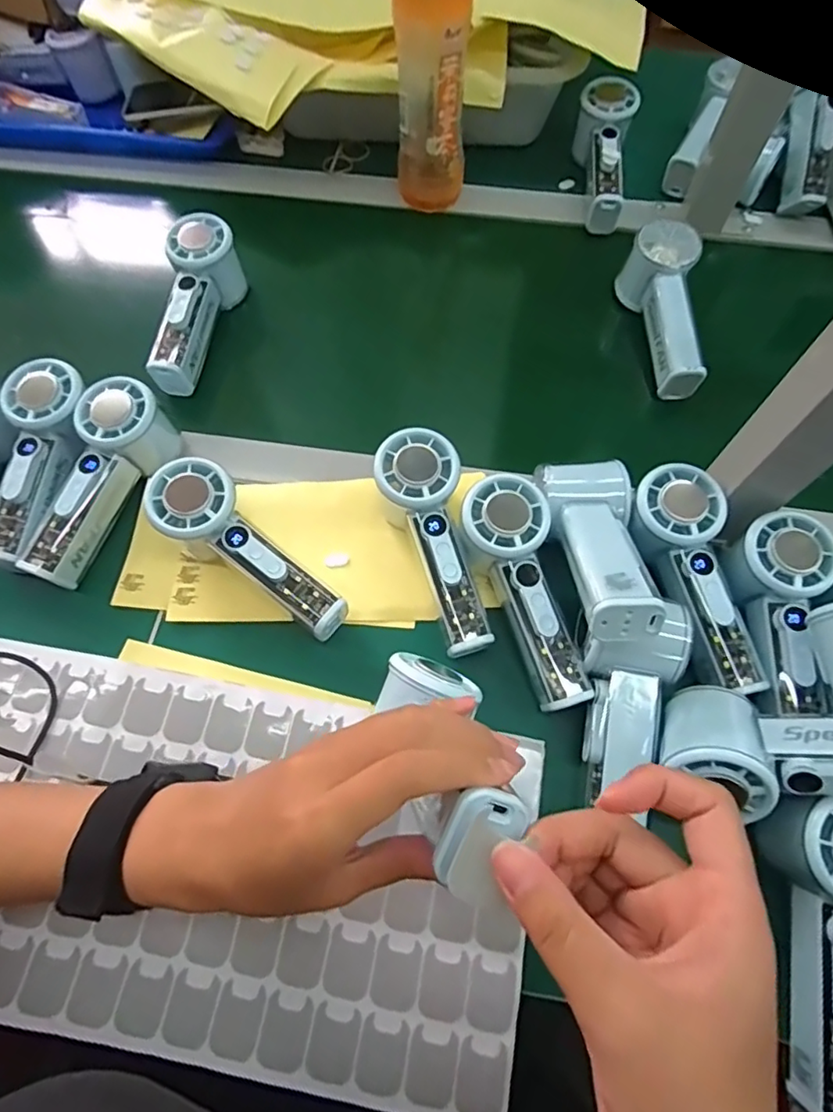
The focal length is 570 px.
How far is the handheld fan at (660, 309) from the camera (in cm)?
49.9
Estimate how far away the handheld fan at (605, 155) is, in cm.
57.9
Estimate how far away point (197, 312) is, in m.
0.48
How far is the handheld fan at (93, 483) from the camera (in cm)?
42.8
